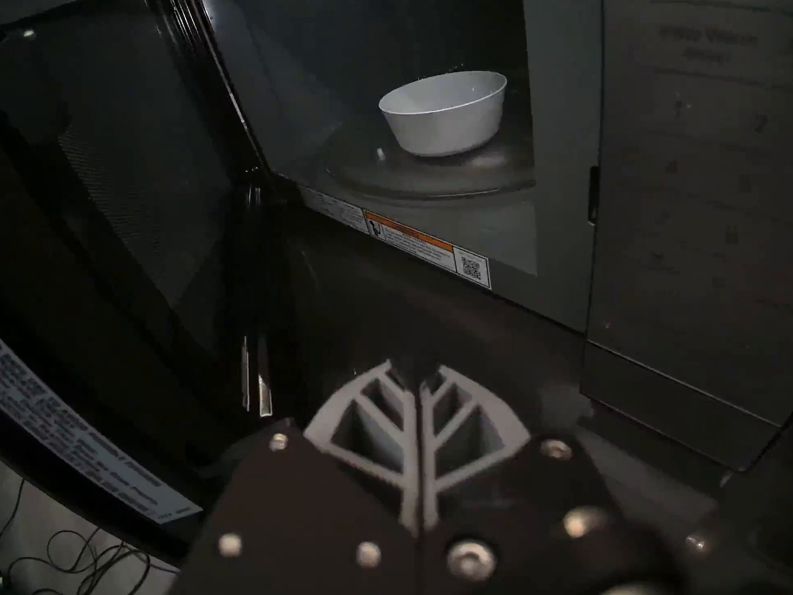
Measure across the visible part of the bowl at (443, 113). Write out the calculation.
Physical size ≈ 10.0 cm
Edge pixels: (389, 126), (503, 102)
Size in the image = sqrt((503 - 389)^2 + (126 - 102)^2) = 116 px
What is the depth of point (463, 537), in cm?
5.1
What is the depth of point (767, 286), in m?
0.10
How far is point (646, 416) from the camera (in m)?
0.17
